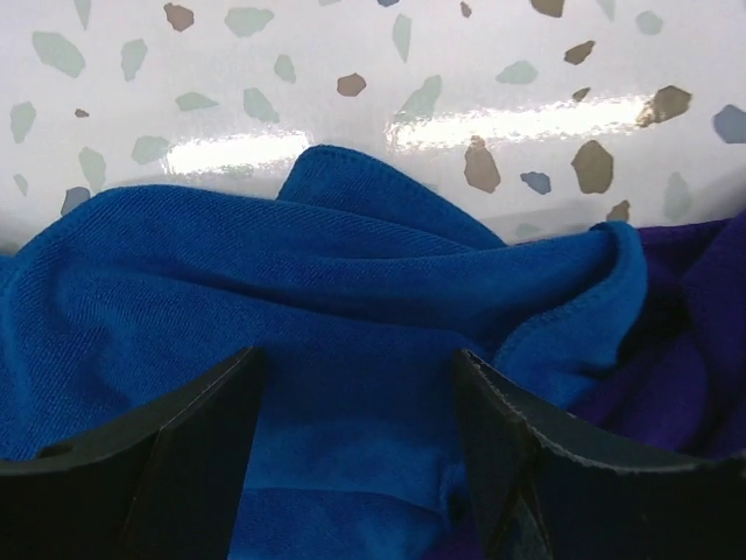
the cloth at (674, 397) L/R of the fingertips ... right
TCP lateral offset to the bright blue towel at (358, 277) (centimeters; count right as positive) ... 0.1
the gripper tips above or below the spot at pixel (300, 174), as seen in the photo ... below
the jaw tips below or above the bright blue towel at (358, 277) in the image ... below
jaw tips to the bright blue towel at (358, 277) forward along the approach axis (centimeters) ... 2.1
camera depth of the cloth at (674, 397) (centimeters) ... 14.7
